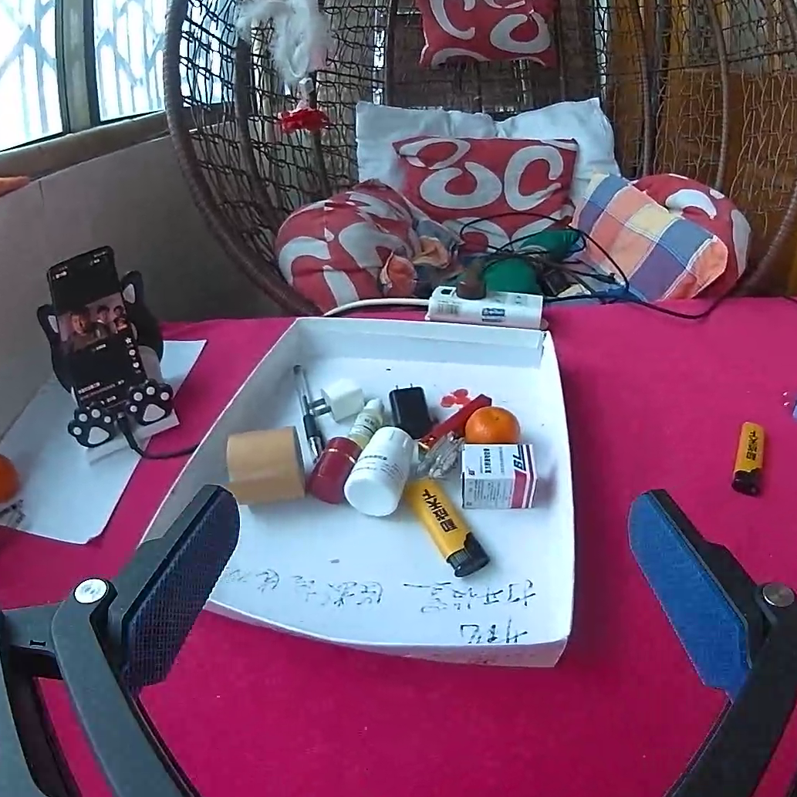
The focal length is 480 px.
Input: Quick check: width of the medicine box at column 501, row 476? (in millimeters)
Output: 51 millimeters.
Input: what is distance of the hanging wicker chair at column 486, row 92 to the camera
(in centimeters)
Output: 92.0 centimeters.
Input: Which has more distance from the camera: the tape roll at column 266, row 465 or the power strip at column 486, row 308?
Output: The power strip.
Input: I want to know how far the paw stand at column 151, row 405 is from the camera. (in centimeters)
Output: 37.6 centimeters.
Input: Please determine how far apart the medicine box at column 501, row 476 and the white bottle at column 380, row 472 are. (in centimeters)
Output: 8.0 centimeters.
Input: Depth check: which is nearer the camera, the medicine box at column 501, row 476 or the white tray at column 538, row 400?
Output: The medicine box.
